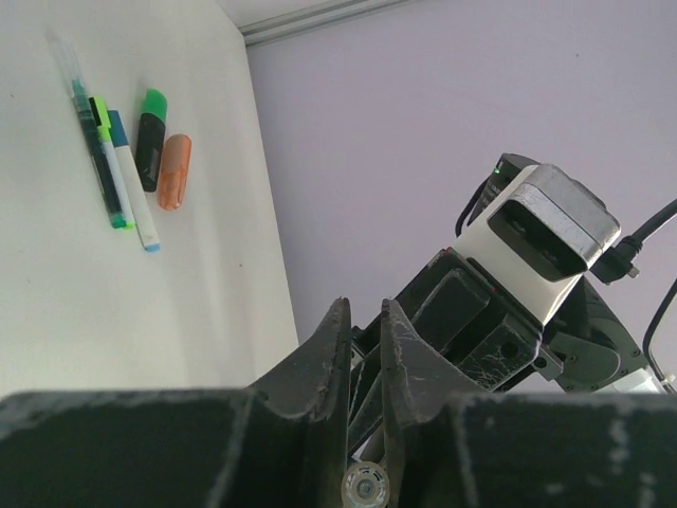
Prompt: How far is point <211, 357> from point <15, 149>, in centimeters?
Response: It's about 25.6 cm.

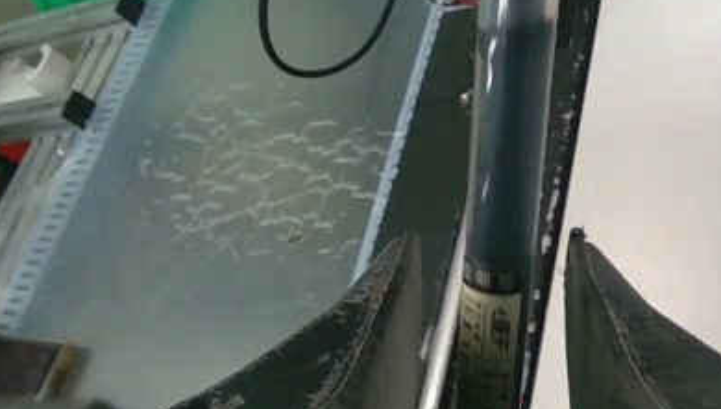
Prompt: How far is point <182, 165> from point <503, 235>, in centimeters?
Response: It's about 58.3 cm.

